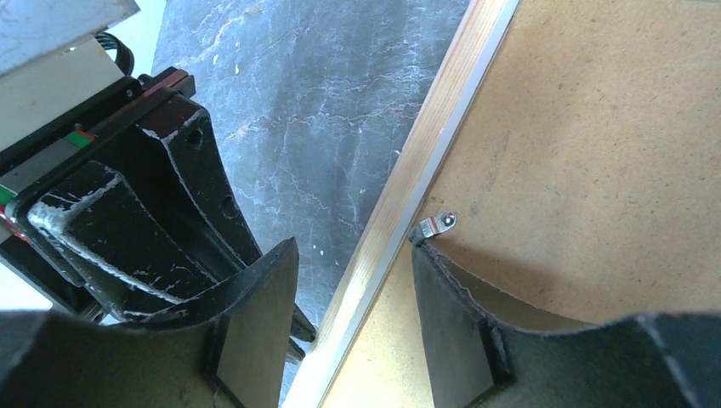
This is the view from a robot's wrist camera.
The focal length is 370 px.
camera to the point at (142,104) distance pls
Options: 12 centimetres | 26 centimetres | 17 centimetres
12 centimetres
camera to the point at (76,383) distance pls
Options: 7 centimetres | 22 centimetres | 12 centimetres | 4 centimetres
4 centimetres
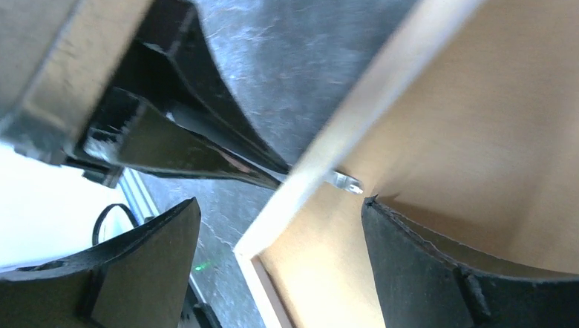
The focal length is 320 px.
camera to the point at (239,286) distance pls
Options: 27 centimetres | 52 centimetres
27 centimetres
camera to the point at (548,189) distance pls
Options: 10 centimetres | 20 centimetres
10 centimetres
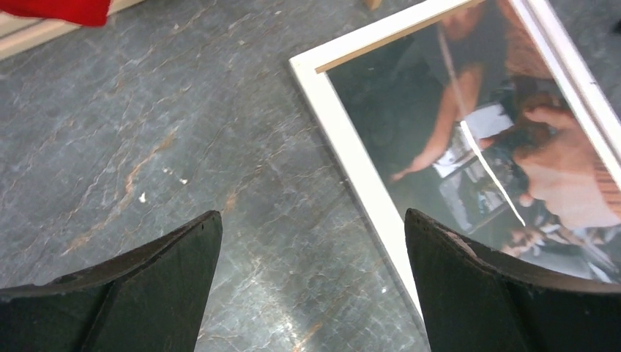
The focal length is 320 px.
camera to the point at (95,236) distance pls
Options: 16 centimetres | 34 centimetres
34 centimetres
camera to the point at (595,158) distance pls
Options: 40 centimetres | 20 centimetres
40 centimetres
